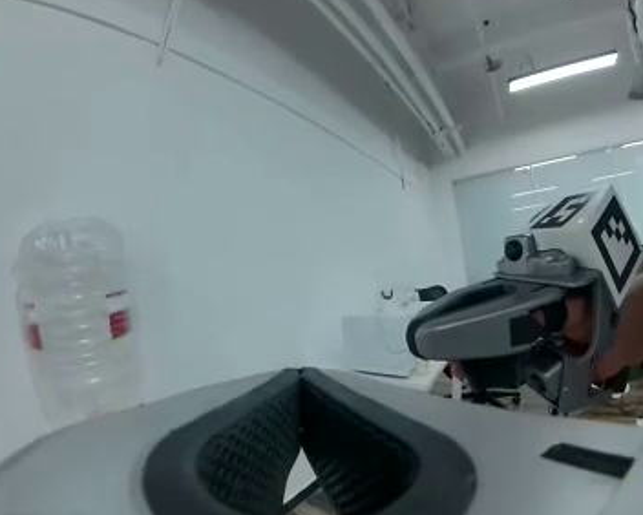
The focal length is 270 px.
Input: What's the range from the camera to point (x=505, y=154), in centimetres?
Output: Roughly 318.2 centimetres from the viewpoint.
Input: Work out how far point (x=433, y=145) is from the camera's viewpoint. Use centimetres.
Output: Point (x=433, y=145) sits about 364.3 centimetres away.
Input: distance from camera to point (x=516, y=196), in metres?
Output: That's 3.141 metres.
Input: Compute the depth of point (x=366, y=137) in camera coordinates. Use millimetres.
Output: Estimated at 2184 millimetres.
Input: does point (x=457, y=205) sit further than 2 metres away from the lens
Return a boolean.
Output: True
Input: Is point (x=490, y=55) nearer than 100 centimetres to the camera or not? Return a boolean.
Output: False
